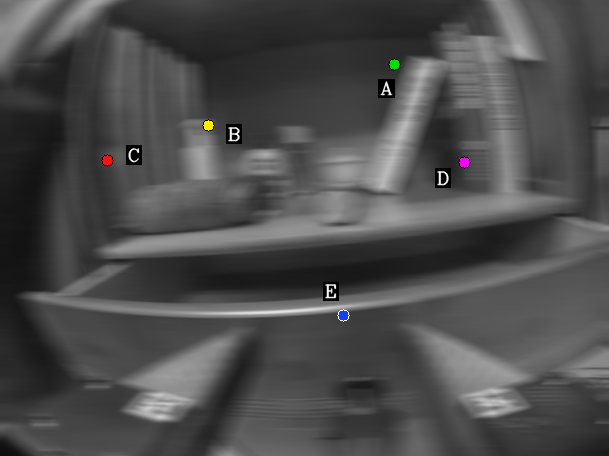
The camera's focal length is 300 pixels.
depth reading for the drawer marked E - 0.145 metres
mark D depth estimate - 0.339 metres
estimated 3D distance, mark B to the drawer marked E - 0.572 metres
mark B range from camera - 0.576 metres
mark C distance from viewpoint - 0.630 metres
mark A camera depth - 0.510 metres
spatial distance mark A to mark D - 0.340 metres
